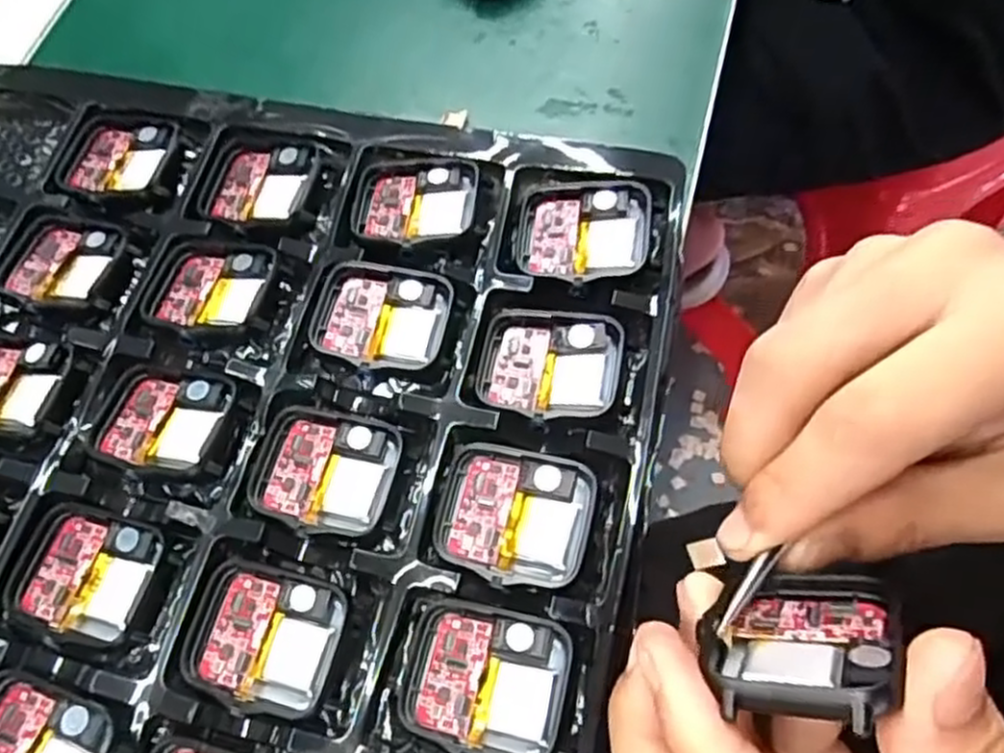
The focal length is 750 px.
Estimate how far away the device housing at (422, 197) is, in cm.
25.8
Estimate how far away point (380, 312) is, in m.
0.238
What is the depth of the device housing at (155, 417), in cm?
23.3
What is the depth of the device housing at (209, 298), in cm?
25.0
